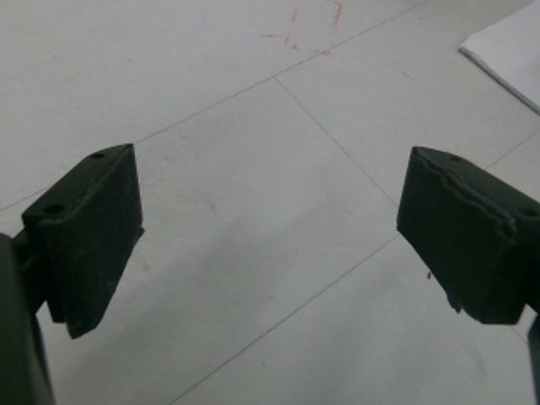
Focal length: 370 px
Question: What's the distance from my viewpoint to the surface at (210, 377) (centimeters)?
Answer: About 11.6 cm

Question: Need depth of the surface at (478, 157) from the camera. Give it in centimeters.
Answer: About 16.5 cm

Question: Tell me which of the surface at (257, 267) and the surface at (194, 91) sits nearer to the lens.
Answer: The surface at (257, 267)

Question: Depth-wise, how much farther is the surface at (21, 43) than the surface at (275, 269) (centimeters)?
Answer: About 3.8 cm

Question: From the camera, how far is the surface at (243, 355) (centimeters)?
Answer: About 12.0 cm

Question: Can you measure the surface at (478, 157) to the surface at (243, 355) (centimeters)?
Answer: About 12.9 cm

